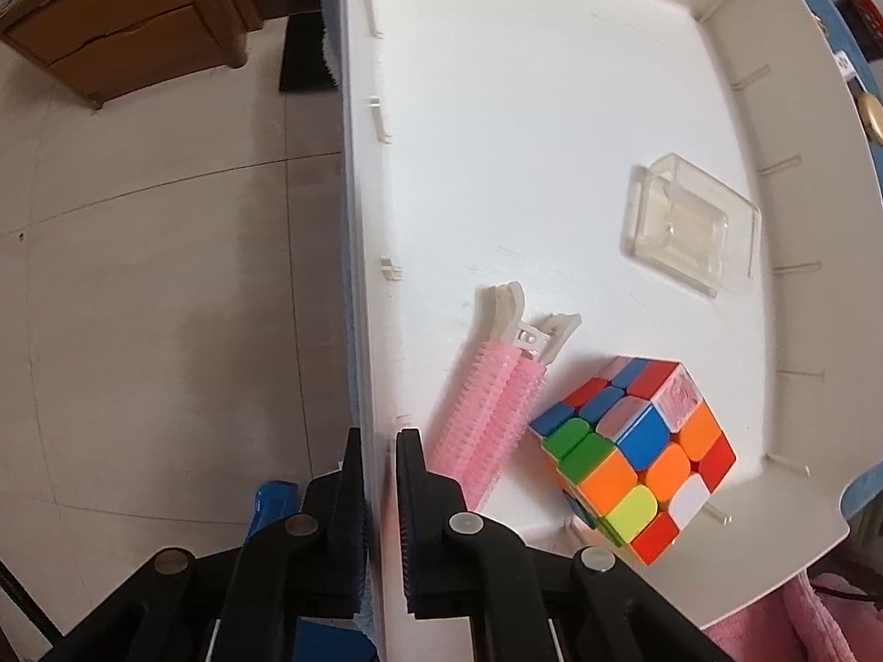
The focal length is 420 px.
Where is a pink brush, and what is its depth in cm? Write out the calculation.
Location: (485, 425)
Opposite edges: (465, 380), (530, 415)
Apparent span = √((530 − 465)² + (415 − 380)²) = 74 px
Actual span ≈ 3.4 cm
Distance from the camera = focal length × actual span / apparent span = 420 × 3.4 / 74 = 19.3 cm
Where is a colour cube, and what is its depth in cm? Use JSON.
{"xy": [638, 450], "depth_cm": 14.4}
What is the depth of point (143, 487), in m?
1.020
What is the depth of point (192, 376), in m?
1.013
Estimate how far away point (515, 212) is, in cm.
19.9
